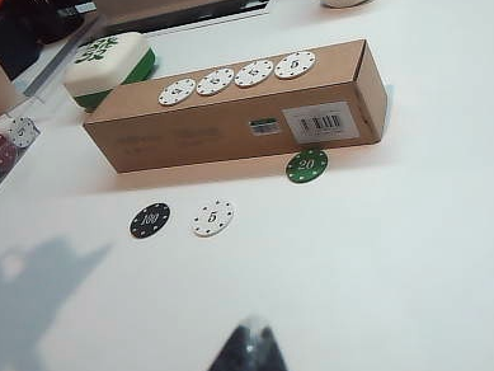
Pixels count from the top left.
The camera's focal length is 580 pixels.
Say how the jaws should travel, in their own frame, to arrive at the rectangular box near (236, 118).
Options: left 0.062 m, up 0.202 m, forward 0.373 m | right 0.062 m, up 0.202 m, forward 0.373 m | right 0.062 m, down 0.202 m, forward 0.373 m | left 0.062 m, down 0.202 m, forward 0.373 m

left 0.062 m, down 0.202 m, forward 0.373 m

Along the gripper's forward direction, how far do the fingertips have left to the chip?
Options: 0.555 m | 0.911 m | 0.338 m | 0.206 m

0.338 m

